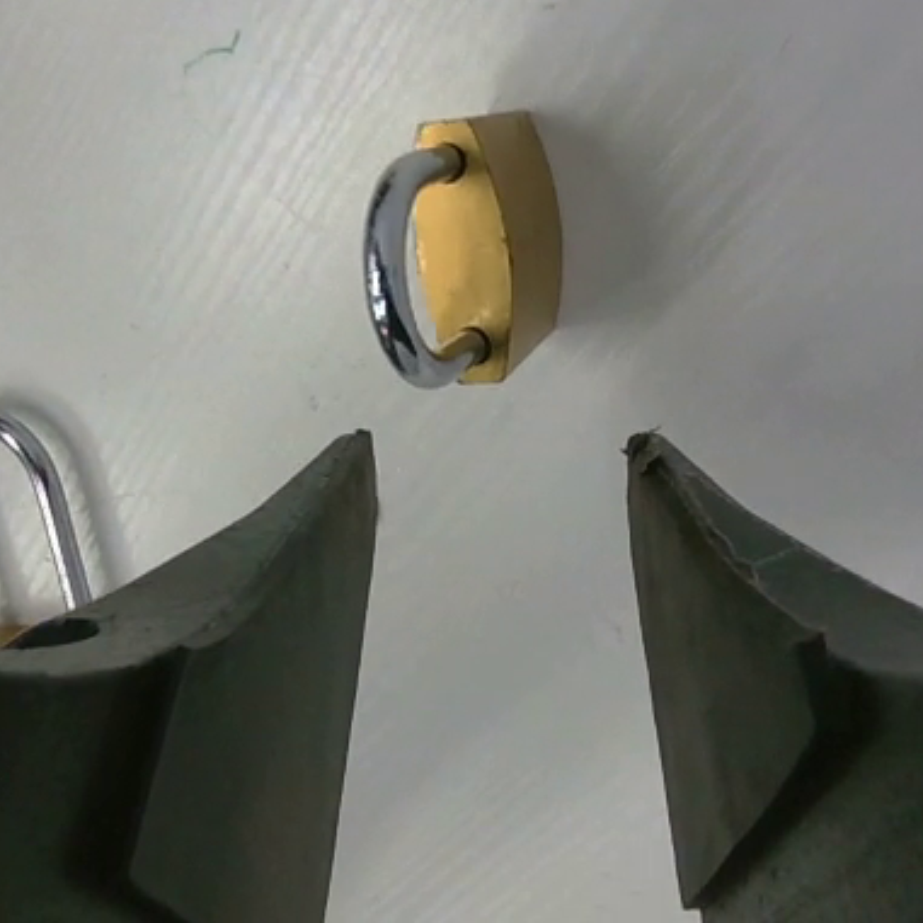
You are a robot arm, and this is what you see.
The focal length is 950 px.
Measured at the fingertips, my distance to the brass padlock located at <478, 185> is 4.7 cm.
